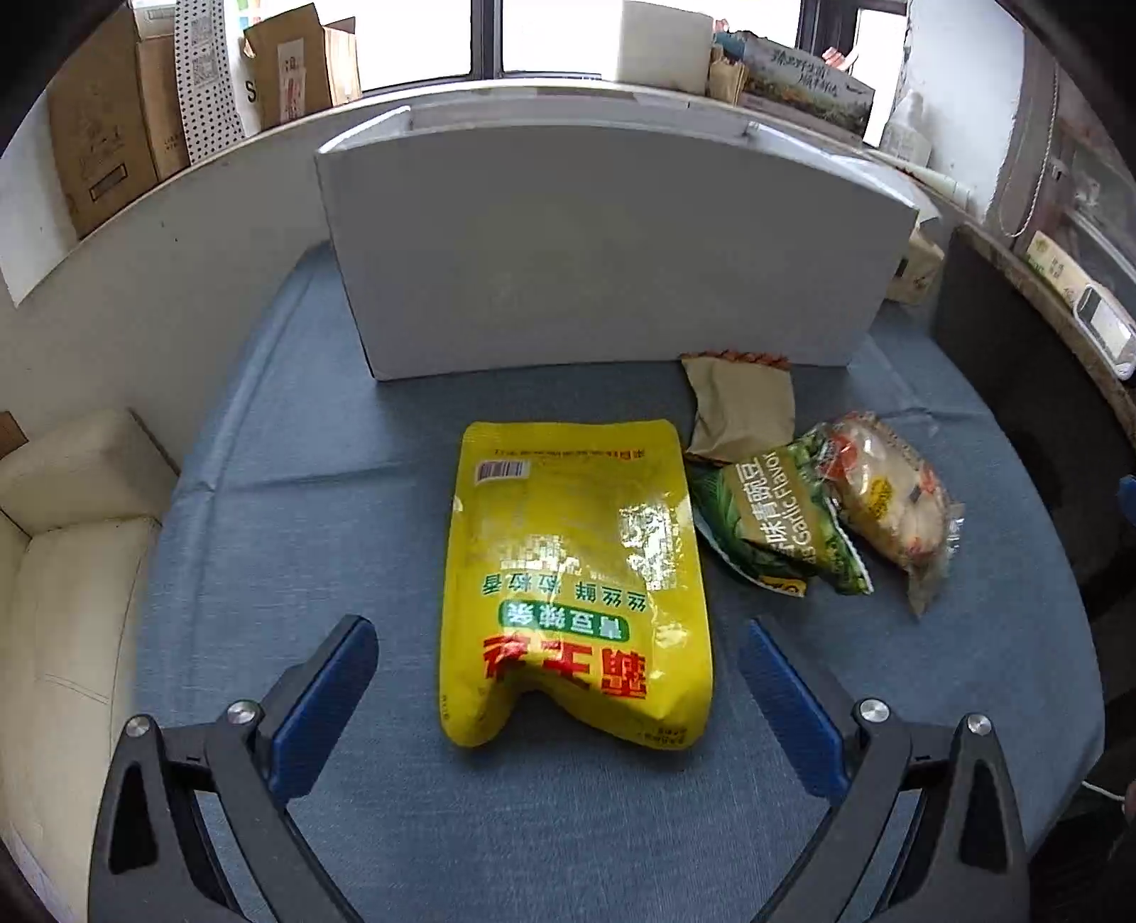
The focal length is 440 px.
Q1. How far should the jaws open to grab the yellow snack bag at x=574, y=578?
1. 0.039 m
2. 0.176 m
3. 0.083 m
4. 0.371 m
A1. 3

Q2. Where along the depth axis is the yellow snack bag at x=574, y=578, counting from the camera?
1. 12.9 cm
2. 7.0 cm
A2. 1

